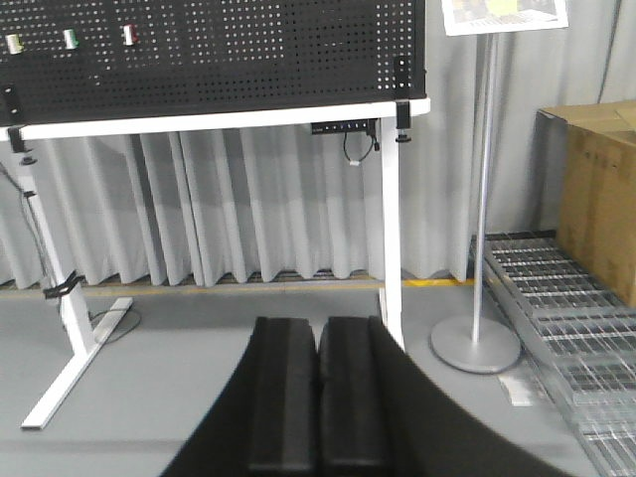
Looking at pixel (441, 260) and pixel (510, 276), the one further back is pixel (441, 260).
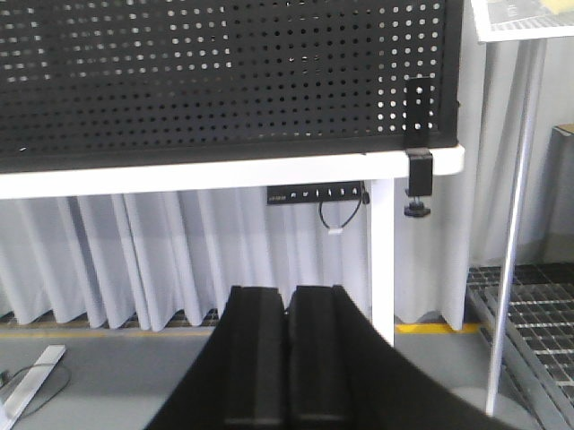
Looking at pixel (334, 82) and pixel (437, 245), the one further back is pixel (437, 245).
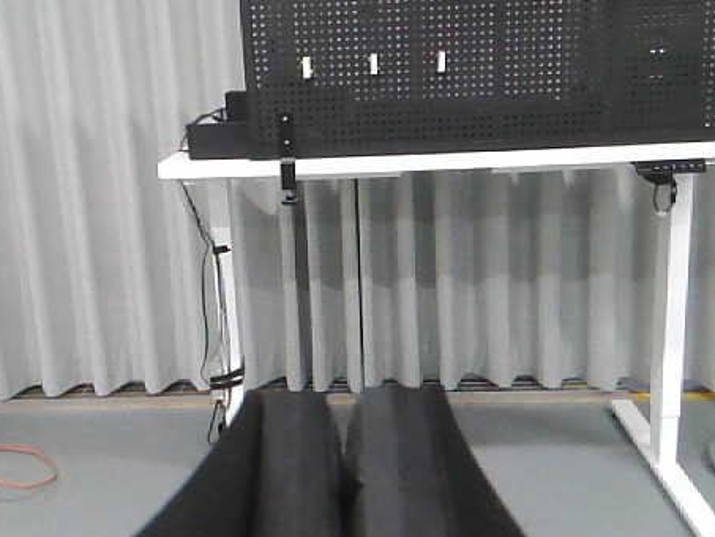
Looking at pixel (231, 307) and pixel (68, 30), the one further back is pixel (68, 30).
